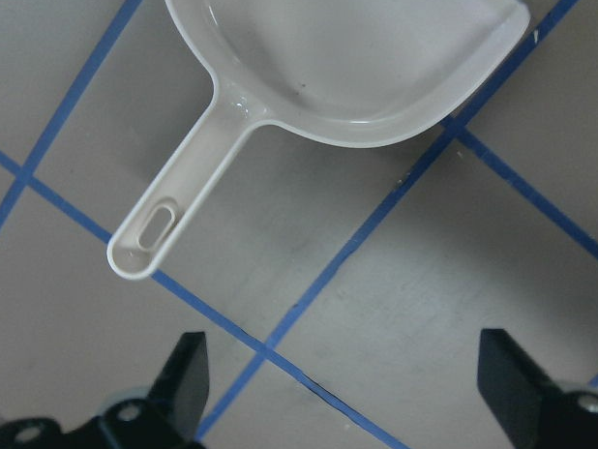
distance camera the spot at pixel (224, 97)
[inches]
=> 11.0 in.
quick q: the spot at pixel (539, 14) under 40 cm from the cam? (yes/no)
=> Yes.
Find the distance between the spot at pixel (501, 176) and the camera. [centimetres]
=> 33.7 cm.
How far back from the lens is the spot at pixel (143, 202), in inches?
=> 10.7 in.
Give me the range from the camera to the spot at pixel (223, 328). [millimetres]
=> 385 mm.
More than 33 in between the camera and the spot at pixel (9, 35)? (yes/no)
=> No.
